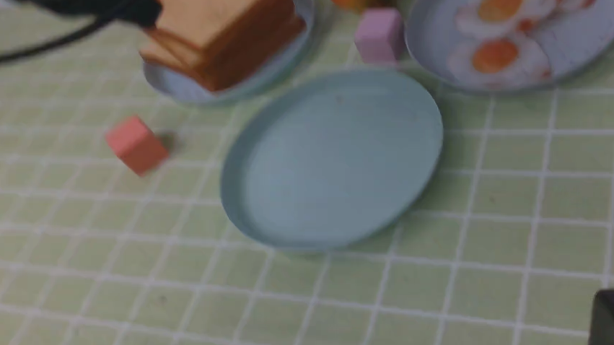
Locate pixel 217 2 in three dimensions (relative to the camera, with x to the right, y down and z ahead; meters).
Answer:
(-0.082, -0.158, 0.622)

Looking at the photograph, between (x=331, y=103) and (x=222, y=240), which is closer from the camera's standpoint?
(x=222, y=240)

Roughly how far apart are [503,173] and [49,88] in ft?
1.826

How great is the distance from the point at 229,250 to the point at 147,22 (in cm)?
18.1

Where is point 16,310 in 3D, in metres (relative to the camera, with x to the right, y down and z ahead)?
(-0.242, 0.116, 0.580)

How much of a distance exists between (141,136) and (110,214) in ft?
0.247

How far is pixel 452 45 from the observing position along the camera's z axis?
55.8 cm

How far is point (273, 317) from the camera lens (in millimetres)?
472

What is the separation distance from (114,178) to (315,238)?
9.48 inches

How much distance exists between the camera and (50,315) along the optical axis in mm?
560

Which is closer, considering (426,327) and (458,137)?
(426,327)

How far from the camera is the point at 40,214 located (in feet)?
2.137

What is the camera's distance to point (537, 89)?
1.594ft

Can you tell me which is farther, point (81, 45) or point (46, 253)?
point (81, 45)

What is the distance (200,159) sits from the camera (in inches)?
24.03

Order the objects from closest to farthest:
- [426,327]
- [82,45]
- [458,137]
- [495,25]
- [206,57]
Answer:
[426,327] < [458,137] < [495,25] < [206,57] < [82,45]

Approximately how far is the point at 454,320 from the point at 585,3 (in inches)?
11.54

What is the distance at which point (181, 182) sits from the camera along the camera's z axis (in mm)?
600

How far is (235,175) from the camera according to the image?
0.559 meters

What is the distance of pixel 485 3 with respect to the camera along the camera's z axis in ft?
1.845

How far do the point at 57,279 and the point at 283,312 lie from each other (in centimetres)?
22.5

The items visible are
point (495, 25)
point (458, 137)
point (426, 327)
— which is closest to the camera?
point (426, 327)

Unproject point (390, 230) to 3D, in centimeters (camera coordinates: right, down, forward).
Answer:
(6.1, 4.3, 47.6)
